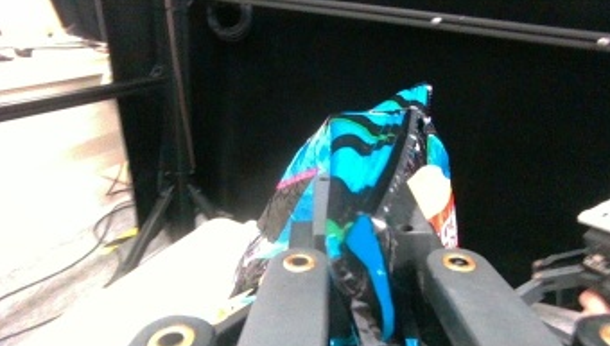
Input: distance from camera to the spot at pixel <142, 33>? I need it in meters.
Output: 1.297 m.
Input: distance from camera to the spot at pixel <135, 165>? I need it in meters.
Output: 1.441 m.
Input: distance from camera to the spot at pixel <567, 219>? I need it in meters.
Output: 1.140 m.
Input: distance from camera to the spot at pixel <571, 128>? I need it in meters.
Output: 1.063 m.
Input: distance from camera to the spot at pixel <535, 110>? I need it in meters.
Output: 1.088 m.
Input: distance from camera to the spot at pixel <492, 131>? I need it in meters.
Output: 1.159 m.
